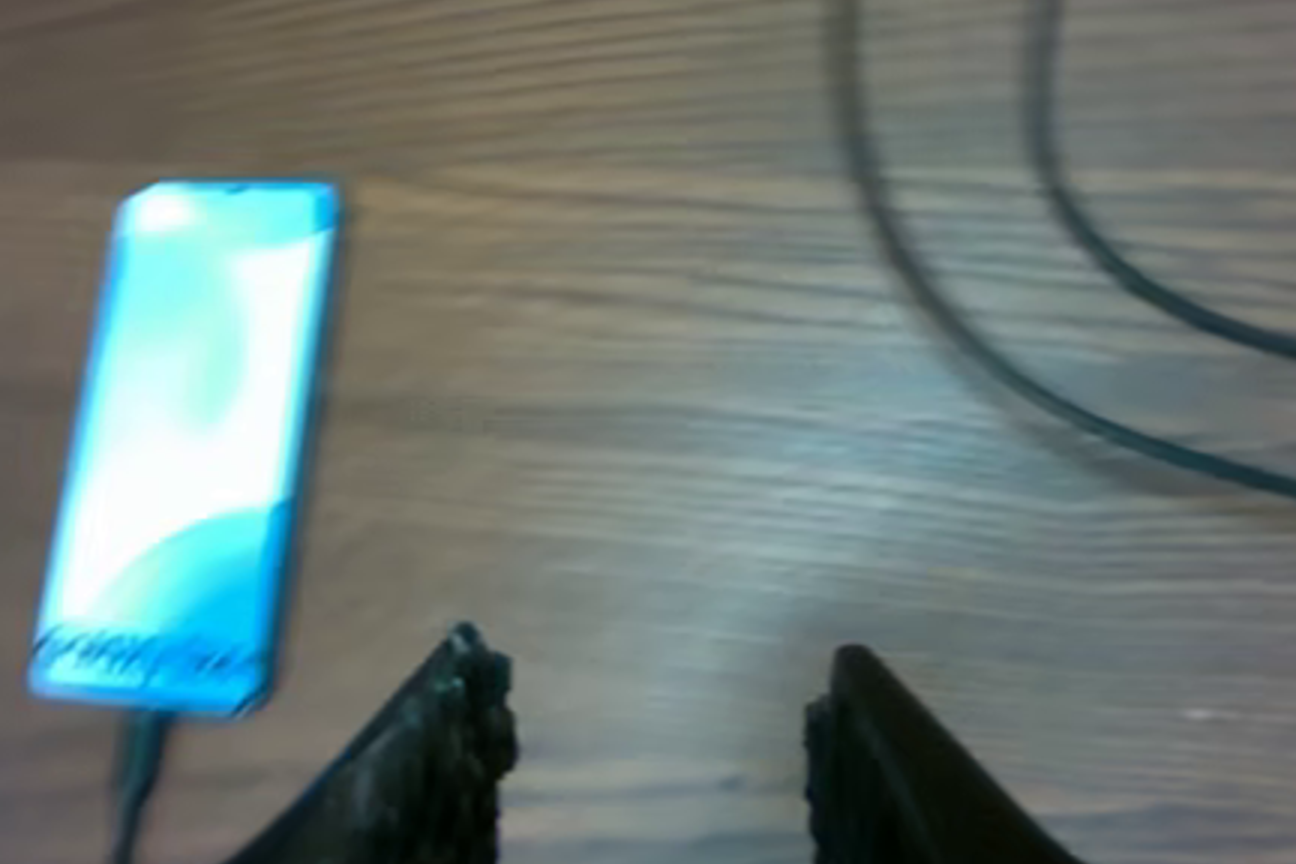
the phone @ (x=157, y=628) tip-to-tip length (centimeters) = 15.7
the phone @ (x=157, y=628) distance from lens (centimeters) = 27.6
